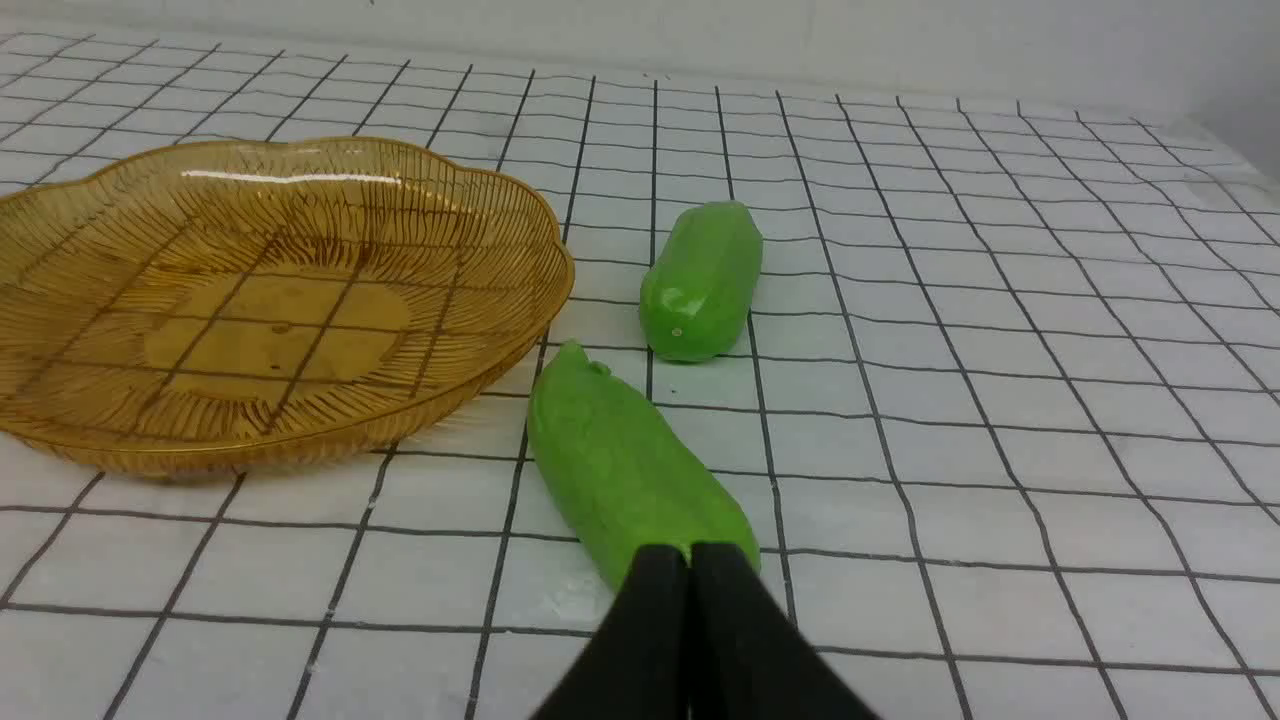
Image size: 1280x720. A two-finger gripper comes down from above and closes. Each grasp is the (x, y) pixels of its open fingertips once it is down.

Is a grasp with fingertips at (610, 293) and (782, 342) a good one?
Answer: Yes

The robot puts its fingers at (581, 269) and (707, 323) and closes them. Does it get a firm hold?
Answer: No

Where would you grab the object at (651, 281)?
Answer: [[621, 277], [793, 319]]

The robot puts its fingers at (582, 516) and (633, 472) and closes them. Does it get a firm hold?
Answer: No

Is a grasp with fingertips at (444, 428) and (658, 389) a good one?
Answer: No

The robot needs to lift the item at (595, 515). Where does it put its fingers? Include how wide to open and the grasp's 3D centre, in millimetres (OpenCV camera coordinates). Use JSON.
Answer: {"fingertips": [[503, 551], [737, 484]], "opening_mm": 88, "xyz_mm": [-11, 48, 311]}

